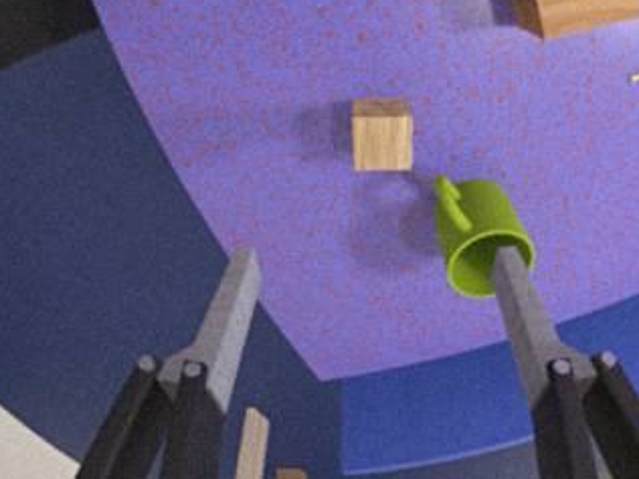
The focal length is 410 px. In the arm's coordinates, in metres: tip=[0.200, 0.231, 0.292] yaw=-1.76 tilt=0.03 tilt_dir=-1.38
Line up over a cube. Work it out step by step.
Cube: at (383, 134)
Where the gripper would land: (368, 93)
Error right in the picture ≈ 0.009 m
Error up in the picture ≈ -0.018 m
Picture right, in the arm's axes = (cos(yaw), sin(yaw)) = (cos(-1.76), sin(-1.76)) = (-0.188, -0.982)
Picture up, in the arm's axes = (-sin(yaw), cos(yaw)) = (0.982, -0.188)
Move = error right × picture right + error up × picture up = 0.009 × (-0.188, -0.982) + (-0.018) × (0.982, -0.188) = (-0.019, -0.005) m
New position = tip + move = (0.200, 0.231) + (-0.019, -0.005) = (0.181, 0.226) m
Length of the move = √((-0.019)² + (-0.005)²) = 0.01965 m
Lined up before moving (within 0.02 m)? 0.01965 < 0.02, so yes
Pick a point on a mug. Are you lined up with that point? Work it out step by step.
Mug: at (480, 221)
Where the gripper would land: (368, 93)
Error right in the picture ≈ 0.084 m
Error up in the picture ≈ -0.082 m
Picture right, in the arm's axes = (cos(yaw), sin(yaw)) = (cos(-1.76), sin(-1.76)) = (-0.188, -0.982)
Picture up, in the arm's axes = (-sin(yaw), cos(yaw)) = (0.982, -0.188)
Move = error right × picture right + error up × picture up = 0.084 × (-0.188, -0.982) + (-0.082) × (0.982, -0.188) = (-0.096, -0.067) m
New position = tip + move = (0.200, 0.231) + (-0.096, -0.067) = (0.104, 0.164) m
Length of the move = √((-0.096)² + (-0.067)²) = 0.117 m
Lined up (within 0.02 m)? 0.117 ≥ 0.02, so no
